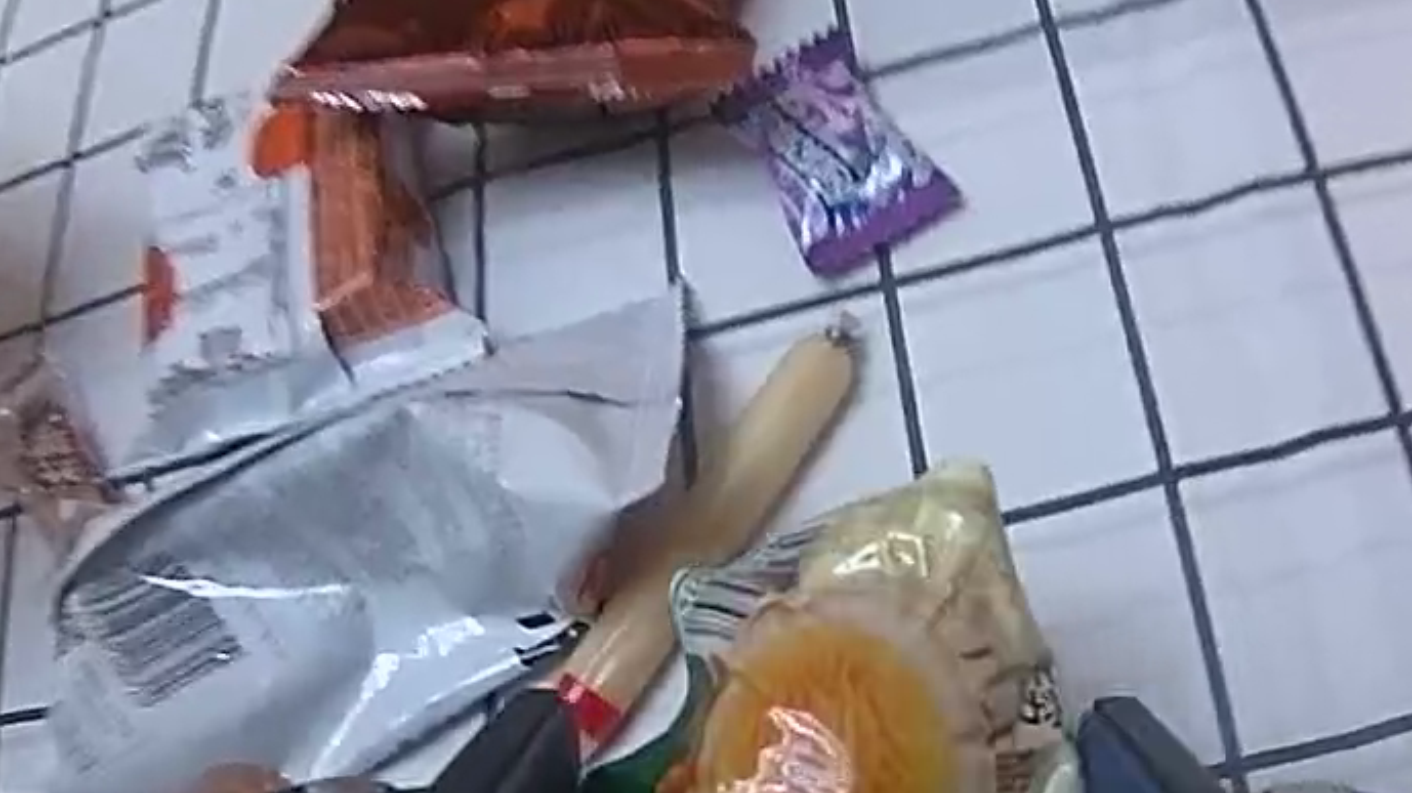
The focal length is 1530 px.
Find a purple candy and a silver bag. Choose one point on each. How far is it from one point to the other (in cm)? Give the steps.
Purple candy: at (847, 167), depth ≈ 26.8 cm
Silver bag: at (376, 556), depth ≈ 24.2 cm
Offset across the image ≈ 10.2 cm
Depth offset = 26.8 − 24.2 = 2.6 cm
Straight-line distance = √(offset across the image² + depth offset²) = √(10.2² + 2.6²) = 10.5 cm
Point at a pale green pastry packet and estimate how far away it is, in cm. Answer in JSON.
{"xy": [847, 781], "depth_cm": 12.4}
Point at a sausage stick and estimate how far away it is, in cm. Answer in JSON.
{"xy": [714, 505], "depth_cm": 24.4}
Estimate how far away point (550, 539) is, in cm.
21.9
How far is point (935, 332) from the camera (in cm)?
25.6
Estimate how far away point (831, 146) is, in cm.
26.9
